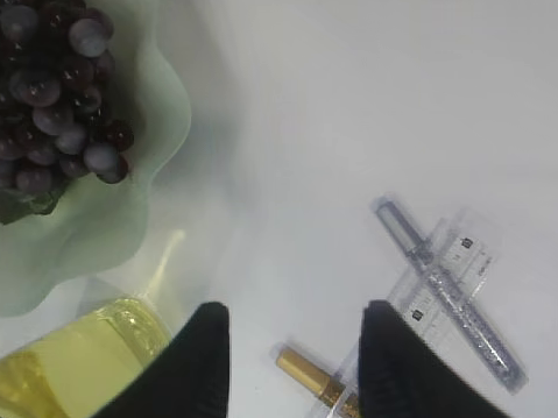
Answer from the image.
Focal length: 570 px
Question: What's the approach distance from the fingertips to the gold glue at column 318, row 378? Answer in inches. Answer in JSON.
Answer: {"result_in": 6.9}

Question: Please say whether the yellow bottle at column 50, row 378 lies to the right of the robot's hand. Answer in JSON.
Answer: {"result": false}

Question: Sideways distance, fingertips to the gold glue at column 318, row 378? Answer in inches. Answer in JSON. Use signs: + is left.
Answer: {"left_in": -0.7}

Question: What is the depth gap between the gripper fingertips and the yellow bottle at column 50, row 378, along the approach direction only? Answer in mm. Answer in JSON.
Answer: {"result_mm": 91}

